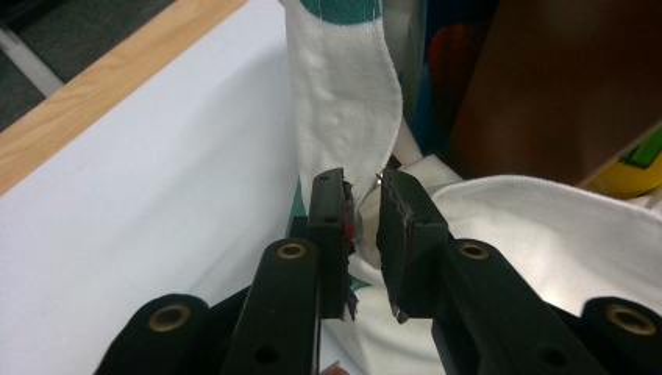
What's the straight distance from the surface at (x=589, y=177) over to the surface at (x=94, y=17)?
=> ~165.2 centimetres
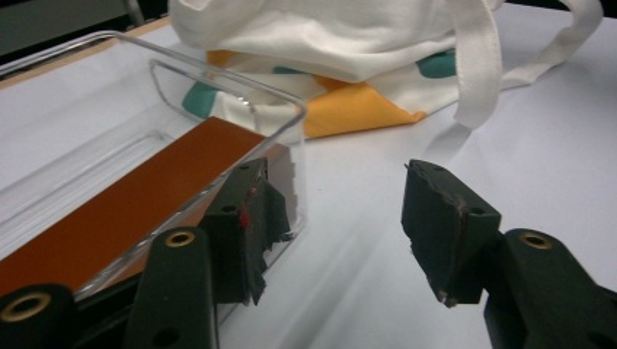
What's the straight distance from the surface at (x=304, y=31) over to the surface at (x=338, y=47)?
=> ~2.4 centimetres
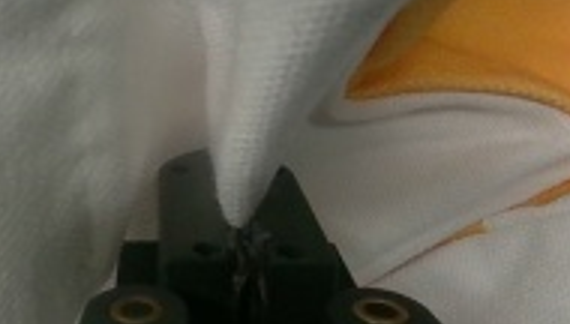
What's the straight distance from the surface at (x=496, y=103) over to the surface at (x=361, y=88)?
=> ~3.2 centimetres
